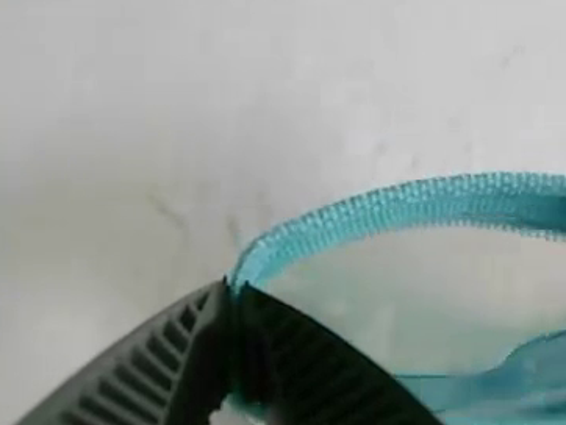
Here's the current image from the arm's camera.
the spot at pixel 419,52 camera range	0.309 meters
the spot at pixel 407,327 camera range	0.306 meters
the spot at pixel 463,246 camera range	0.312 meters
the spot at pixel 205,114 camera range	0.303 meters
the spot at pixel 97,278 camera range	0.297 meters
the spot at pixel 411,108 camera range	0.307 meters
